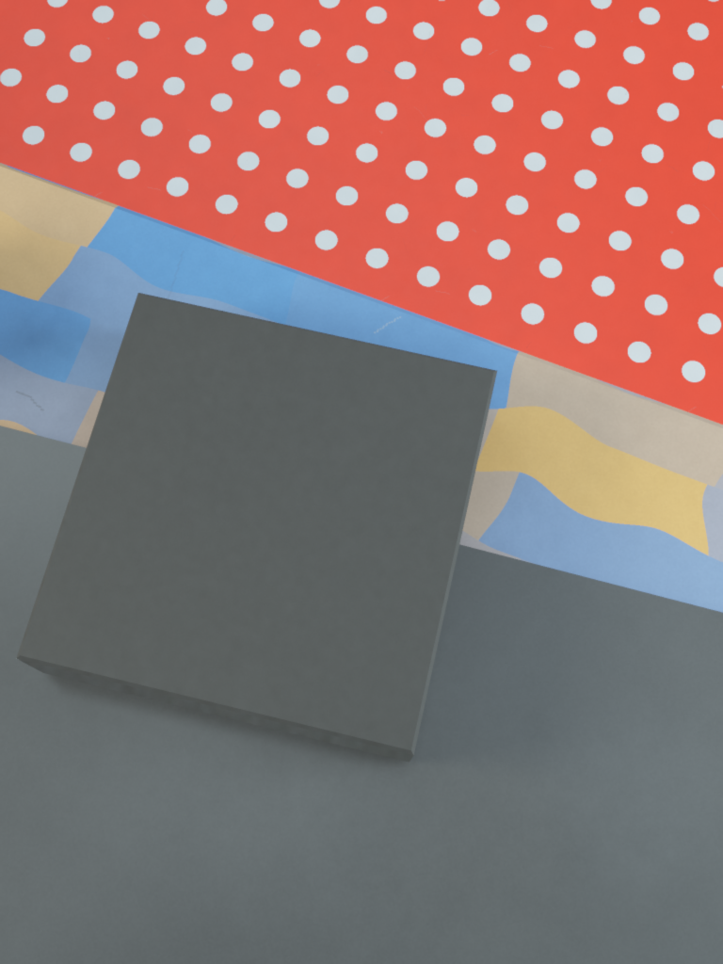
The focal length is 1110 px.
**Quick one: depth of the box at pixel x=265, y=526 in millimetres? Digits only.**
258

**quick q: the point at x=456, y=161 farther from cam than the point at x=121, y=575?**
Yep.

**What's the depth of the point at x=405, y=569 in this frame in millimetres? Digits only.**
255

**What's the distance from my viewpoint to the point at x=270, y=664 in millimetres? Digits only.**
248

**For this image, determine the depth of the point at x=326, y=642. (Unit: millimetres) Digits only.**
250

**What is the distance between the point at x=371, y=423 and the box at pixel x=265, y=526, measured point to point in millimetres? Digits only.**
36

